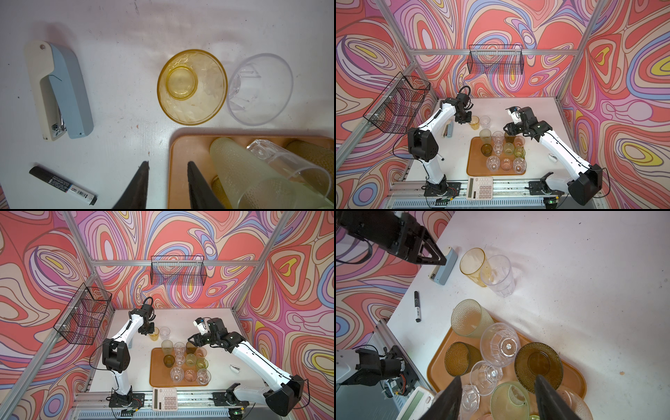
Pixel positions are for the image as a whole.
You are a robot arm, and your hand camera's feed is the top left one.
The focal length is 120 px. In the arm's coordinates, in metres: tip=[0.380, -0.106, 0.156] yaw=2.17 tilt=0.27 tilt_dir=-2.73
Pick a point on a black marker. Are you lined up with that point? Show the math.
Black marker: pixel (63, 186)
Going straight down, the gripper lands at: (162, 114)
Error right in the image ≈ -0.214 m
Error up in the image ≈ -0.146 m
Image right, in the arm's axes = (cos(yaw), sin(yaw)) = (cos(2.17), sin(2.17)) = (-0.564, 0.826)
Image up, in the arm's axes = (-sin(yaw), cos(yaw)) = (-0.826, -0.564)
Move = error right × image right + error up × image up = -0.214 × (-0.564, 0.826) + (-0.146) × (-0.826, -0.564) = (0.241, -0.094) m
Goal = tip + move = (0.380, -0.106) + (0.241, -0.094) = (0.621, -0.200) m
Distance to move = √(0.241² + (-0.094)²) = 0.259 m
Lined up (within 0.02 m)? 0.259 ≥ 0.02, so no
